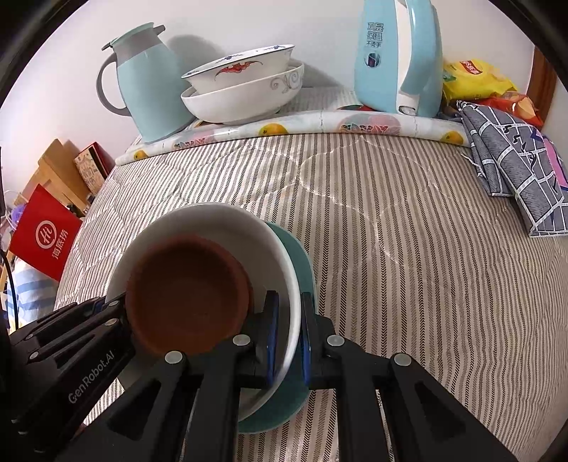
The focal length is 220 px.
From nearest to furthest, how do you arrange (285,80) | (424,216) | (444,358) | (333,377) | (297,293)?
(333,377) → (297,293) → (444,358) → (424,216) → (285,80)

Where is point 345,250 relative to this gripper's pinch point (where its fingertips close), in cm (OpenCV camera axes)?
(4.6, -3.0, 4.5)

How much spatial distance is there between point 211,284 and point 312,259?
86 mm

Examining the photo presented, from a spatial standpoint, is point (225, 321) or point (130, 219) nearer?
point (225, 321)

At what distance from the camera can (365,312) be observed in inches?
5.80

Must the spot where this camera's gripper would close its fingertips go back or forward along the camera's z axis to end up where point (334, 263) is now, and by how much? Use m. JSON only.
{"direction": "forward", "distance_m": 0.041}

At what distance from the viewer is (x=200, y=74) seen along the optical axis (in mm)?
202

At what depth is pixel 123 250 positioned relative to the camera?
217 mm

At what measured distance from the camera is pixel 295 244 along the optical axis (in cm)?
13.7

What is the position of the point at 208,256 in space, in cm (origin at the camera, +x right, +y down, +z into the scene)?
(-4.5, 0.8, 11.7)

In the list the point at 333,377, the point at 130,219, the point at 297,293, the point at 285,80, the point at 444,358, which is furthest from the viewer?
the point at 130,219

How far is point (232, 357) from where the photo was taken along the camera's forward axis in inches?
2.67

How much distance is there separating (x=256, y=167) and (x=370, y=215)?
13.9 centimetres

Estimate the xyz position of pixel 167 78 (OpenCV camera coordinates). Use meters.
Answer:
(-0.208, -0.281, 0.254)

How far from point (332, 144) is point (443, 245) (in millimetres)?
169

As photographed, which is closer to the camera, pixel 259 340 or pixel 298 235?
pixel 259 340

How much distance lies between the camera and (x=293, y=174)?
0.741 feet

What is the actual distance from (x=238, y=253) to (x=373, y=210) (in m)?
0.129

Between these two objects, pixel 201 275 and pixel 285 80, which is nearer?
pixel 201 275

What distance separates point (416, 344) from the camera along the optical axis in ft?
0.417

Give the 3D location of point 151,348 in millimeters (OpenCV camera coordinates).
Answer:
(-73, 56, 89)

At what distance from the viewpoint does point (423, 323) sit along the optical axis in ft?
0.438

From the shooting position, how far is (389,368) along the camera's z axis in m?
0.063

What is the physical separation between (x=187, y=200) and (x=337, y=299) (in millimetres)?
197

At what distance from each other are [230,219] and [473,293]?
7.91 inches

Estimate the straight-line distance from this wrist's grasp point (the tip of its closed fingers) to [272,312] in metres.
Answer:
0.035

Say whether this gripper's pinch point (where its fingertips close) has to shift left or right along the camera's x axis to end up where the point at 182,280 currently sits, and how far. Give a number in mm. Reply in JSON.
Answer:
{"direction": "left", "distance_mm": 63}
